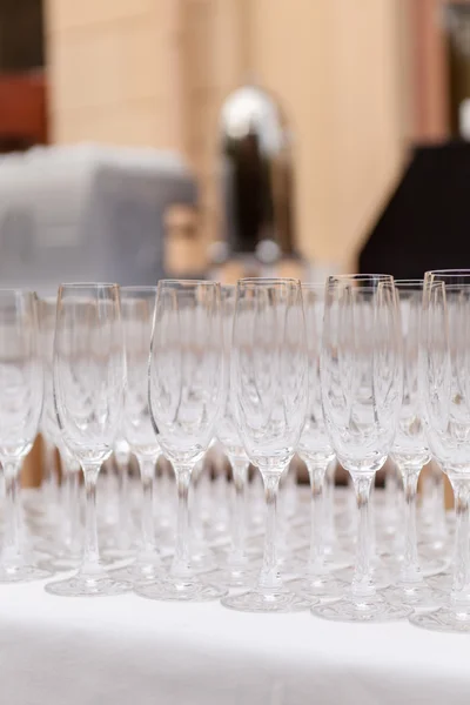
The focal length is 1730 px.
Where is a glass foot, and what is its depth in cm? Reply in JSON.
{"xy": [362, 611], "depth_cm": 108.8}
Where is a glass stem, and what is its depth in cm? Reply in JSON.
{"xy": [362, 539], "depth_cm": 112.1}
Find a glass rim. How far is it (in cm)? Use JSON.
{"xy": [267, 281], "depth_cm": 112.4}
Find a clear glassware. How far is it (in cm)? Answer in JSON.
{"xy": [361, 414], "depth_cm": 109.3}
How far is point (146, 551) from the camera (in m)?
1.225
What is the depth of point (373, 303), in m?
1.107
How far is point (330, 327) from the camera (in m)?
1.108
